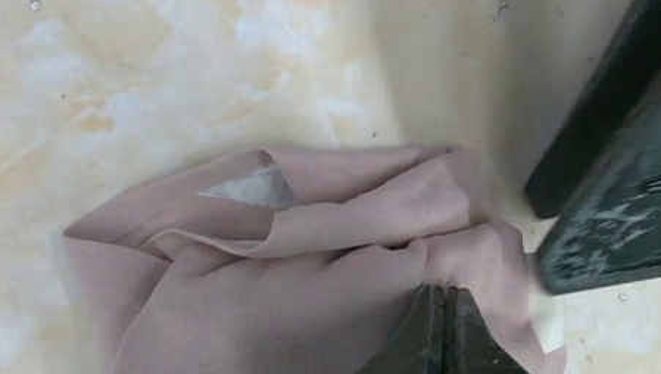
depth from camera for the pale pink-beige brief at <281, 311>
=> Roughly 14.6 centimetres
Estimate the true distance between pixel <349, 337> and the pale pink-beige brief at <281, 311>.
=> Roughly 1.7 centimetres
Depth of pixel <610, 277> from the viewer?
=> Roughly 14.1 centimetres
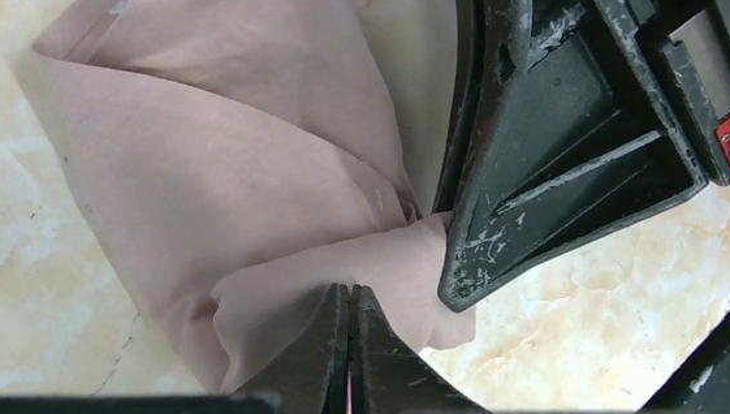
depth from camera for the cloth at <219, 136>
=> Roughly 16.3 centimetres
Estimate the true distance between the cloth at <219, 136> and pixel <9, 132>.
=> Roughly 5.8 centimetres
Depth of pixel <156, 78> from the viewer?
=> Roughly 15.6 centimetres
